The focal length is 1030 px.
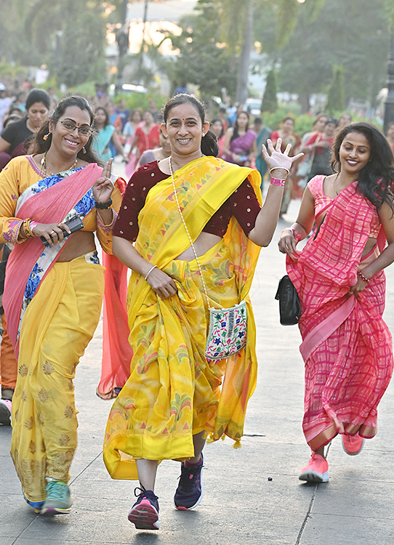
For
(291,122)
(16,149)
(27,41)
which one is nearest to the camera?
(16,149)

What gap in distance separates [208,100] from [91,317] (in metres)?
31.3

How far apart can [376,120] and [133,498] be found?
3226 cm

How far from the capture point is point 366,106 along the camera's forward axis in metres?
73.2

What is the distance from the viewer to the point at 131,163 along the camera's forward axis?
17.1m

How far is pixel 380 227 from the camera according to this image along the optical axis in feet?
17.3

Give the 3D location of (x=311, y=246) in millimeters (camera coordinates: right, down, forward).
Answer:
(596, -134, 5380)

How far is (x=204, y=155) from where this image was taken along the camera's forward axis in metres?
4.47

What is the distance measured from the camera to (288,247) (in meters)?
5.19

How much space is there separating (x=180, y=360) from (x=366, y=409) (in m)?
1.42

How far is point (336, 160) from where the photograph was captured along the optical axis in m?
5.54

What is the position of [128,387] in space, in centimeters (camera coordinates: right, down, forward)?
(-28, 47, 424)

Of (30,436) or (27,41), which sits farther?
(27,41)

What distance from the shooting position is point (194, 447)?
14.5ft

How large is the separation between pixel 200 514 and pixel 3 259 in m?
2.58

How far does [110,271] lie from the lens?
502 cm

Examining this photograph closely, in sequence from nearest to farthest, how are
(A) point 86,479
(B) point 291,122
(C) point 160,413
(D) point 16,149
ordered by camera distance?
(C) point 160,413 < (A) point 86,479 < (D) point 16,149 < (B) point 291,122

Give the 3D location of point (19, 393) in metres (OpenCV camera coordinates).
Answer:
(-0.76, 0.52, 4.43)

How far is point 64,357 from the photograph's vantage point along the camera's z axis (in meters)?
4.41

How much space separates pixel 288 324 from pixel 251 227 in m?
1.09

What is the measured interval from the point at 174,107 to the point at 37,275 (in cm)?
96

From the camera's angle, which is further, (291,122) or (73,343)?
(291,122)
